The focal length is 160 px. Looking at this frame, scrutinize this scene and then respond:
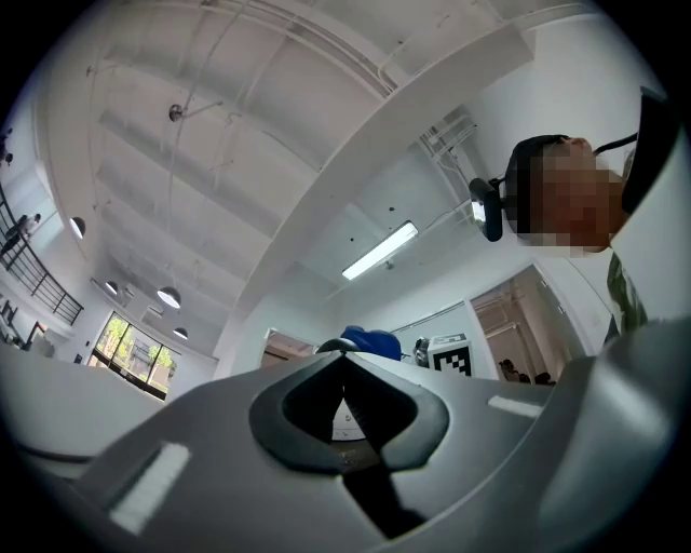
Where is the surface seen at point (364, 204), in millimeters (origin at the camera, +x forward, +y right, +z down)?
(2371, 291, -1080)

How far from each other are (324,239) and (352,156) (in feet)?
7.496

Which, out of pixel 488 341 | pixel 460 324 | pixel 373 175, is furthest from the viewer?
pixel 460 324

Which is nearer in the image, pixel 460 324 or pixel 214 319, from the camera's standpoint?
pixel 460 324

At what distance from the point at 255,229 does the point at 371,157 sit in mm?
2583

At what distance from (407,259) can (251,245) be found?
9.610 feet

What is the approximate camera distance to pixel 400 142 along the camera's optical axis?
0.598 metres

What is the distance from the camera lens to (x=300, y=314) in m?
3.035

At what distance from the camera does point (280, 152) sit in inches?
70.50

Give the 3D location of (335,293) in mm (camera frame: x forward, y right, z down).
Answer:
(2721, -171, 308)

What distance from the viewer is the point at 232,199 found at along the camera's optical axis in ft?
7.329

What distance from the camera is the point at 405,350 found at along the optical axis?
7.228ft

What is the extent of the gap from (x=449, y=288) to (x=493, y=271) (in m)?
0.650

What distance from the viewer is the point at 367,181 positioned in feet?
2.451

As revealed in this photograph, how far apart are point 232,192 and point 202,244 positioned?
53.76 inches

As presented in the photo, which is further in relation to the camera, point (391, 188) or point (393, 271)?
point (393, 271)

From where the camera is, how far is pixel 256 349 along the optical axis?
2.225 metres

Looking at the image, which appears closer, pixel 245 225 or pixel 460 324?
pixel 460 324

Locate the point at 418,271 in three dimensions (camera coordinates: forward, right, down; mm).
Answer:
(2689, 1268, -59)

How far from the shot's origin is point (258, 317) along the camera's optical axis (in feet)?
8.228

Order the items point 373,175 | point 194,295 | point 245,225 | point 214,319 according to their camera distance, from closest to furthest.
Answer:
1. point 373,175
2. point 245,225
3. point 194,295
4. point 214,319

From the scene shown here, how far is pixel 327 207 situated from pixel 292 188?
1.741 metres

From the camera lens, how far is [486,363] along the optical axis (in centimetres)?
128.5
